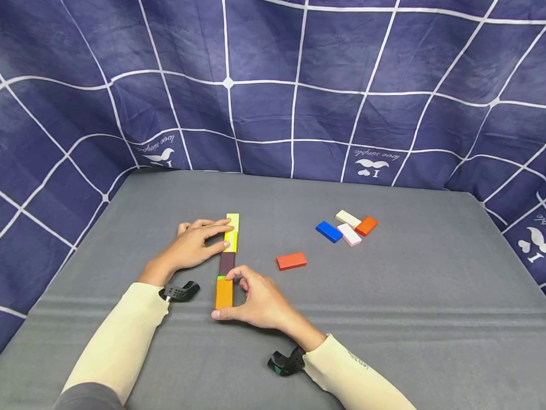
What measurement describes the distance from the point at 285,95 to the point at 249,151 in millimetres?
184

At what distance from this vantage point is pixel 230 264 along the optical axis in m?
0.550

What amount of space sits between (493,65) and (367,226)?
1.379 ft

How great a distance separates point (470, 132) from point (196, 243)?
673 mm

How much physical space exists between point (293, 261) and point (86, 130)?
0.537 meters

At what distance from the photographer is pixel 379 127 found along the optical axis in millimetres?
623

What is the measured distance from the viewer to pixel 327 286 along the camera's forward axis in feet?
1.750

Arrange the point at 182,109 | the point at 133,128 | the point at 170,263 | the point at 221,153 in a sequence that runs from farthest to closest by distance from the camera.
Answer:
1. the point at 221,153
2. the point at 182,109
3. the point at 133,128
4. the point at 170,263

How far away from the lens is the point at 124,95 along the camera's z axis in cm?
53.4

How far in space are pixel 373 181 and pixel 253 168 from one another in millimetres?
361

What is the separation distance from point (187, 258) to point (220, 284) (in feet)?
0.289

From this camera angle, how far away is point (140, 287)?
0.449 m

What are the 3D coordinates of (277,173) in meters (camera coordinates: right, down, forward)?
(0.015, -0.103, 0.764)

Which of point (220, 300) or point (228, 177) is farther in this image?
point (228, 177)

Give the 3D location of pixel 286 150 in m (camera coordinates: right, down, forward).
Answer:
(0.037, -0.165, 0.711)

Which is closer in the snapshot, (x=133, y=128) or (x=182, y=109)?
(x=133, y=128)

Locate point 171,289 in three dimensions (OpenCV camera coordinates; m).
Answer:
(-0.183, 0.169, 0.473)

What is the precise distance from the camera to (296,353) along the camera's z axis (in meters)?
0.401

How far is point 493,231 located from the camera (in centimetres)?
66.5

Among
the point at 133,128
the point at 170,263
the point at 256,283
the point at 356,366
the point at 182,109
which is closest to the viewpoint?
the point at 356,366

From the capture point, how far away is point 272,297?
0.426m

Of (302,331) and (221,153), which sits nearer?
(302,331)

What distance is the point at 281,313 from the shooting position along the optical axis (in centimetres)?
40.3
